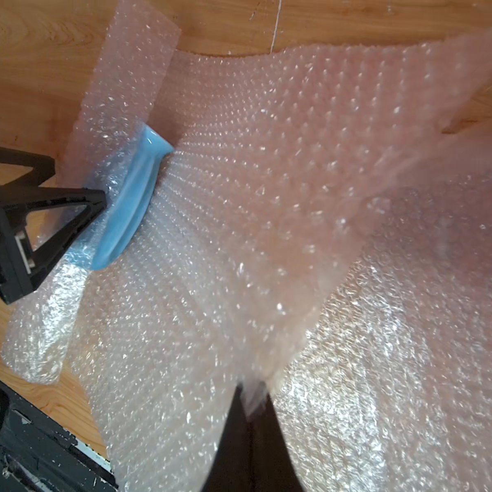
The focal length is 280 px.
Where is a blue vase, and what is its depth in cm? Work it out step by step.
Location: (140, 191)
Edges: (84, 268), (146, 126)
Size in the image = √((146 - 84)² + (268 - 126)²) = 155 px
Physical size ≈ 12.6 cm
Depth = focal length · physical size / size in the image = 280 · 12.6 / 155 = 22.8 cm
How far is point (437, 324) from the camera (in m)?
0.199
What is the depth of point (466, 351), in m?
0.193
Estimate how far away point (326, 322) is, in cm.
22.1
